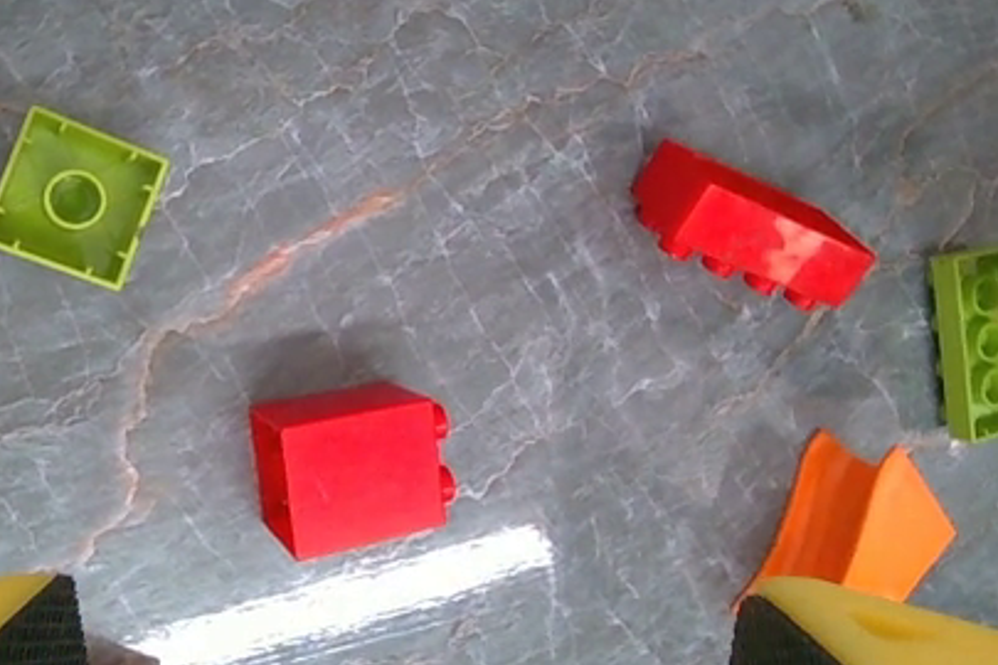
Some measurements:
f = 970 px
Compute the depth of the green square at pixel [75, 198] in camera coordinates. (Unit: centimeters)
21.4 centimeters
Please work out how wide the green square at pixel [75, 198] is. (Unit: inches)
1.2 inches
